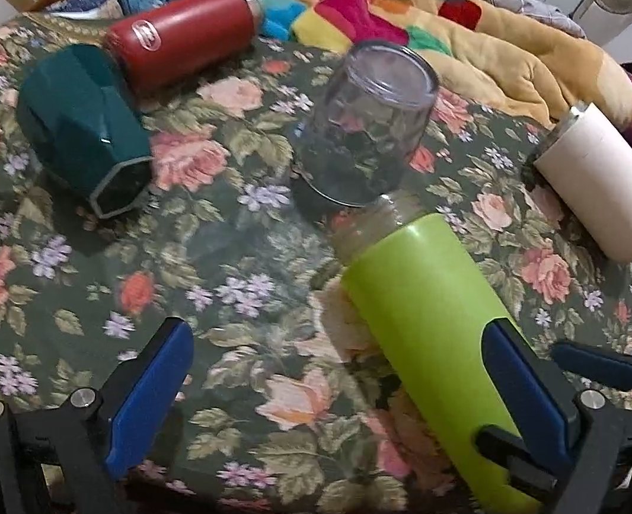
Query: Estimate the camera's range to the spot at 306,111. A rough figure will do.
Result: around 10 inches
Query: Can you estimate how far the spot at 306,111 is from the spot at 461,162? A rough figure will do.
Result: around 5 inches
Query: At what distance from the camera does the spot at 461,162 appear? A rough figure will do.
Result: around 10 inches
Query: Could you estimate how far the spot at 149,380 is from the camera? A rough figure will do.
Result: around 3 inches
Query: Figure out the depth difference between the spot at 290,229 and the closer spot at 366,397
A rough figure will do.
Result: around 1 inch
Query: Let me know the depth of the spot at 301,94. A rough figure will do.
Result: around 10 inches
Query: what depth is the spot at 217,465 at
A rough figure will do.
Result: around 6 inches
